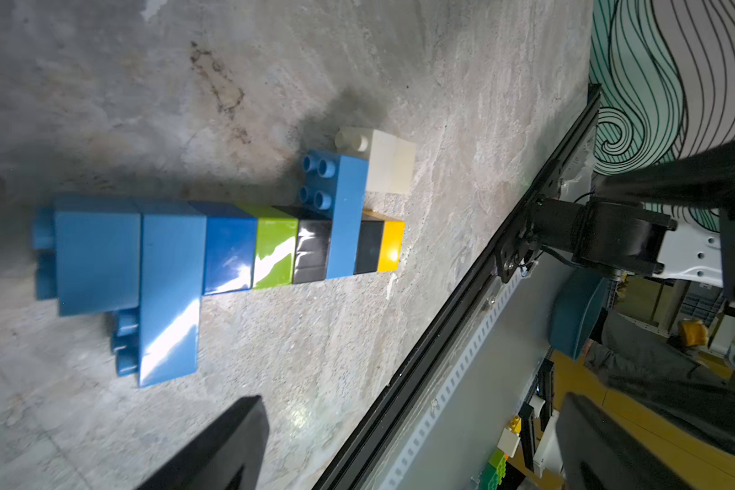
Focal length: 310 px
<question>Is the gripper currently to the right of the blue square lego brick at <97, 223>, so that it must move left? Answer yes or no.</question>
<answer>yes</answer>
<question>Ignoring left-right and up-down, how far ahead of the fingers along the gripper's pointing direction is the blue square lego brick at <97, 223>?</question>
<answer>About 28 millimetres, forward only.</answer>
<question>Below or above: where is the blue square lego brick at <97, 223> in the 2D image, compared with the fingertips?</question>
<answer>The blue square lego brick at <97, 223> appears above the fingertips in the 2D image.</answer>
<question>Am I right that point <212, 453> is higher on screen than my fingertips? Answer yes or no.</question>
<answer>No.</answer>
